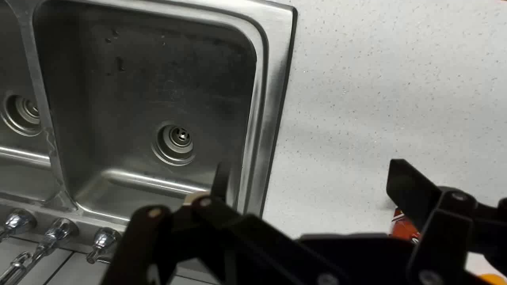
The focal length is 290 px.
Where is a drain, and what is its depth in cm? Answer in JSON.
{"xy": [20, 114], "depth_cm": 71.9}
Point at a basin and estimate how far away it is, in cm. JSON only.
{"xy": [143, 81], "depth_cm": 60.3}
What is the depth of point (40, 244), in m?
0.600
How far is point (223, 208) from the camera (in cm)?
11.0
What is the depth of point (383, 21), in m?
0.374
